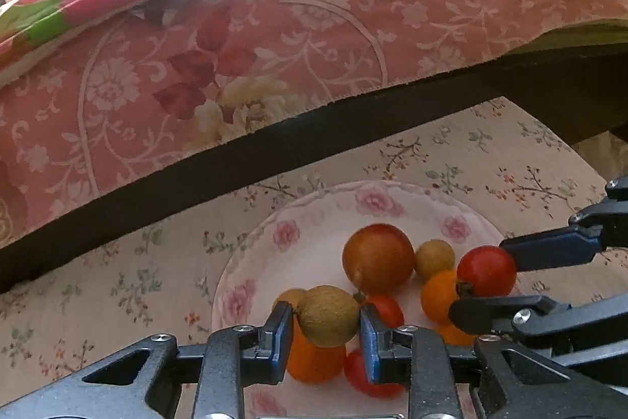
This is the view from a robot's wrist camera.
<question>If the arm picks up objects in order from the right of the image to the left, which does it grab first, the tan round fruit at (x=326, y=310) or the tomato at (x=489, y=267)?</question>
<answer>the tomato</answer>
<question>Which way, right or left in the image, would the tomato at (x=489, y=267) be shoved if the brown fruit at (x=379, y=256) were pushed straight into it?</question>
<answer>right</answer>
